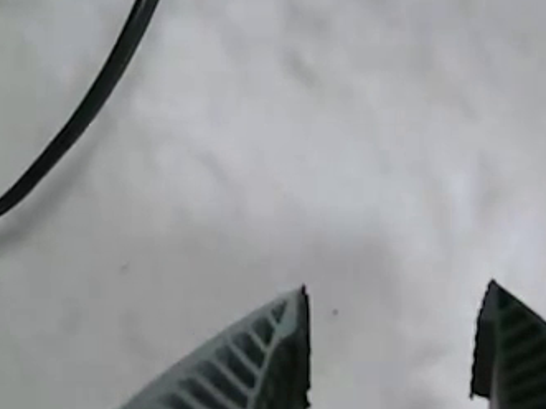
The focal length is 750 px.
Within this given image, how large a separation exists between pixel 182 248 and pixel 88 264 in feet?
0.067

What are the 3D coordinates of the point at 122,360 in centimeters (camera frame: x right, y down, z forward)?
(-3.0, 3.2, 15.8)

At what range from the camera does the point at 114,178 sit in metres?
0.153

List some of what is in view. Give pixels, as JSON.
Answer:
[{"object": "black cord", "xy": [137, 28]}]

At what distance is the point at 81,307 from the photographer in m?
0.159

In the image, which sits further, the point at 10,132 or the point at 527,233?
the point at 10,132

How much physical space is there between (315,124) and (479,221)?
3.5 centimetres

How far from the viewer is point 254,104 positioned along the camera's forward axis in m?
0.144

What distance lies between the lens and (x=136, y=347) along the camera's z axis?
15.7cm

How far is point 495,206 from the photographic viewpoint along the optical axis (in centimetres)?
13.5

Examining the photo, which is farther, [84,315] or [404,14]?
[84,315]

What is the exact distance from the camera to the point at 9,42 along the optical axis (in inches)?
6.15

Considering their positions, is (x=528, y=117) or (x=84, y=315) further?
(x=84, y=315)

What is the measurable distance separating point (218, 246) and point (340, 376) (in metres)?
0.035

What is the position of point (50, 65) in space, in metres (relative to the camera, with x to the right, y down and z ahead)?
(-0.045, -0.028, 0.154)

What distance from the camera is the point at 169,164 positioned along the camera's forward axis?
15.0cm

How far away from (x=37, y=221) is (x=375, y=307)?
7.1 cm

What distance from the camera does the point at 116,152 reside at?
0.501 ft
